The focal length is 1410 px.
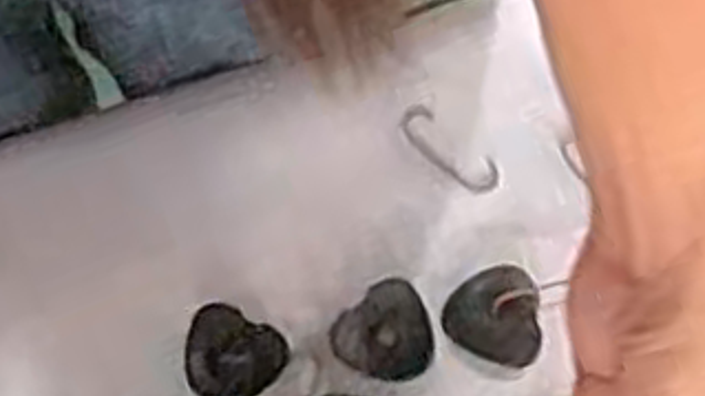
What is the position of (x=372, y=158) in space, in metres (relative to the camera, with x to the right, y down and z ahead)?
(0.007, -0.014, 0.519)

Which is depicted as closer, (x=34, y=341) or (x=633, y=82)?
(x=633, y=82)

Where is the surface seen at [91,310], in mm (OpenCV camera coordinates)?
(-92, 40, 496)

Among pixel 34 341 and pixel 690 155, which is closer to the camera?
pixel 690 155

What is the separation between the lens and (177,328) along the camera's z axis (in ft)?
1.62

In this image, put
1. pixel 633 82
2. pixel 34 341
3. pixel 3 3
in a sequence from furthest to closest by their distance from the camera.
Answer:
pixel 34 341
pixel 3 3
pixel 633 82

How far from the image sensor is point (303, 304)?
50.0cm

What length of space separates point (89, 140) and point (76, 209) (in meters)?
0.03

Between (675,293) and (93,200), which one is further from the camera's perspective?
(93,200)

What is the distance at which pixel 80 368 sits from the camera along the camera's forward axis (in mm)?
490

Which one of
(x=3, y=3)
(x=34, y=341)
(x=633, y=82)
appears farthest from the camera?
(x=34, y=341)

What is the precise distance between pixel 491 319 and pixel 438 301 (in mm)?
20

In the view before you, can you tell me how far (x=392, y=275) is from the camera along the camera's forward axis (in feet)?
1.67

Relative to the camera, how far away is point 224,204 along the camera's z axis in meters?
0.51

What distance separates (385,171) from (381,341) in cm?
6.4

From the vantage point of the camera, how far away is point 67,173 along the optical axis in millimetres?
505

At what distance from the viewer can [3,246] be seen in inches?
19.71

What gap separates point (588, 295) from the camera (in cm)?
40.8

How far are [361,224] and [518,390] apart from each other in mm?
81

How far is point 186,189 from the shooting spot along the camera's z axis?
505mm

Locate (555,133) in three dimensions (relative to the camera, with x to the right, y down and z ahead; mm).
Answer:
(75, -24, 531)

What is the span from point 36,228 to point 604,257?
0.21 meters

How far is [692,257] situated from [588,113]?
0.150 ft
